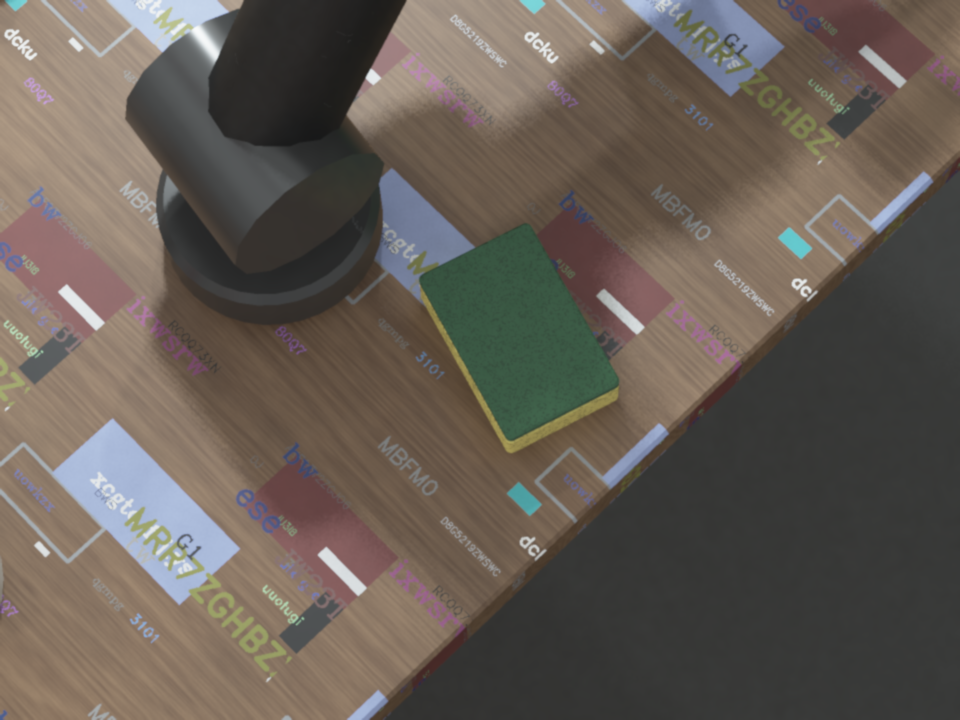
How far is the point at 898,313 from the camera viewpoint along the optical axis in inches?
79.63

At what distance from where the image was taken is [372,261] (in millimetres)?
1319

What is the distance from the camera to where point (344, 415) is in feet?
4.267

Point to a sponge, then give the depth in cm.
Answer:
[519,337], 128.5 cm

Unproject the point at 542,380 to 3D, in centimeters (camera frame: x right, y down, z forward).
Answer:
(2.9, 0.9, 127.8)

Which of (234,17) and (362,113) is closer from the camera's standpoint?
(234,17)

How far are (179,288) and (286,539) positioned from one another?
0.442 feet

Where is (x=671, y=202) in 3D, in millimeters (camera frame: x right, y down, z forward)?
(92, -75, 1332)

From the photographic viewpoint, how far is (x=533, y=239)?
1.300 m

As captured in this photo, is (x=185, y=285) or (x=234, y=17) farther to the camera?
(x=185, y=285)

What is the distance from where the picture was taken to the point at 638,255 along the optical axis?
1324mm

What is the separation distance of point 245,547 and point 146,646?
6.4 cm

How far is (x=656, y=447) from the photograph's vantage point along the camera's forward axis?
1299 millimetres

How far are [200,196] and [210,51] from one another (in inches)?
2.48

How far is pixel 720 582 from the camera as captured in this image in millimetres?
1960

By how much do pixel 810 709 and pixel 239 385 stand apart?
0.747 metres

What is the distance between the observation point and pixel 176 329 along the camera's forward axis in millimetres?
1316
